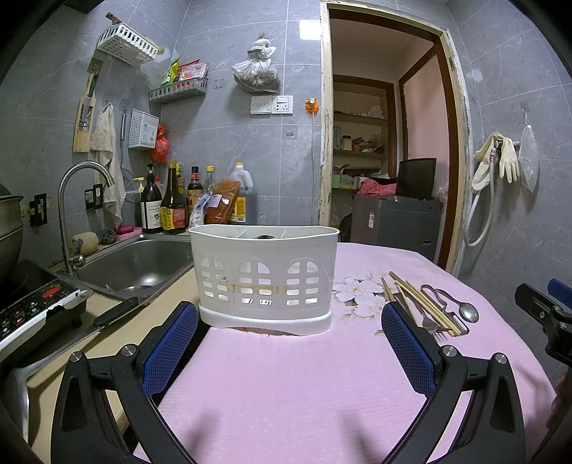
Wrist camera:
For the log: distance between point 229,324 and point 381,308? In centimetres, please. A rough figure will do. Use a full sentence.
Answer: A string stretched from point 229,324 to point 381,308 would measure 23 centimetres.
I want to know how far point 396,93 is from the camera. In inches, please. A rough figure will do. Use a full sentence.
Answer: Relative to the camera, point 396,93 sits at a depth of 65 inches.
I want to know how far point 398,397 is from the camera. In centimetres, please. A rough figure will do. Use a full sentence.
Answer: Looking through the camera, point 398,397 is about 15 centimetres away.
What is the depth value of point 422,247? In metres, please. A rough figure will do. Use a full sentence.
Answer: Relative to the camera, point 422,247 sits at a depth of 1.26 metres.
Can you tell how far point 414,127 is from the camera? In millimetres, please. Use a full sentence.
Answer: From the lens, point 414,127 is about 1487 millimetres away.
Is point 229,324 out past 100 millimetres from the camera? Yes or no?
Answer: yes
